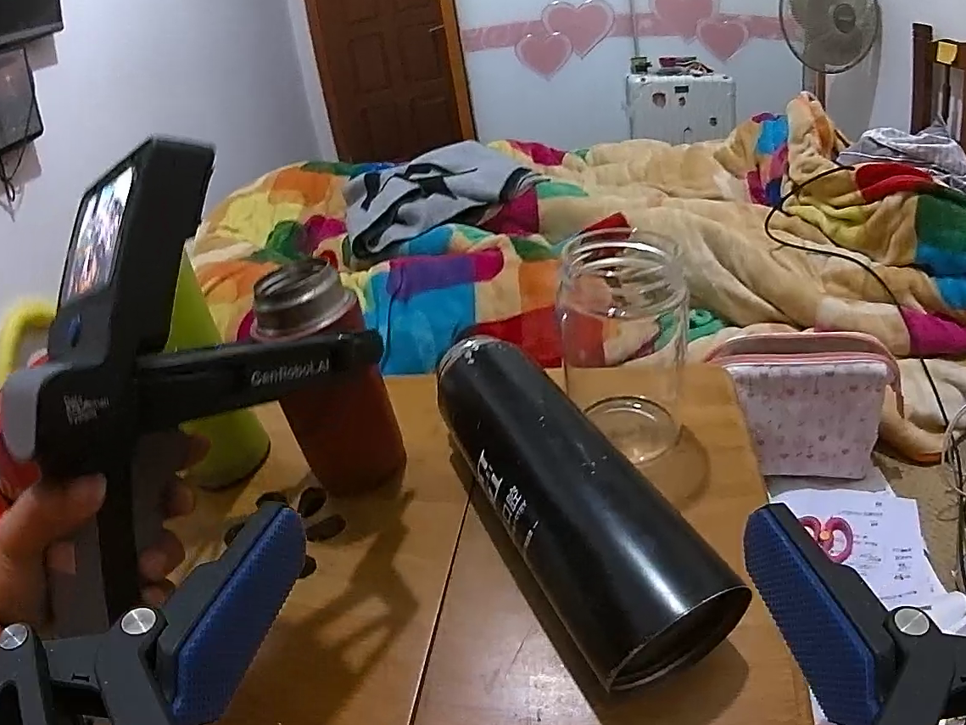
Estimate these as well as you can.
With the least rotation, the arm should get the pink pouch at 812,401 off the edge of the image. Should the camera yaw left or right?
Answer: left
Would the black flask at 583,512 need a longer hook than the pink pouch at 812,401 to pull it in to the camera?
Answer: no
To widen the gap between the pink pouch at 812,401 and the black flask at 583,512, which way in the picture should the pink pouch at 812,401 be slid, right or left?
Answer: right
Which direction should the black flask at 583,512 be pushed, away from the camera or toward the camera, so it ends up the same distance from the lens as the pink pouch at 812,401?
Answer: away from the camera
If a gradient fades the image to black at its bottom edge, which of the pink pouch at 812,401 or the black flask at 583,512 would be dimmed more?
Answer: the black flask
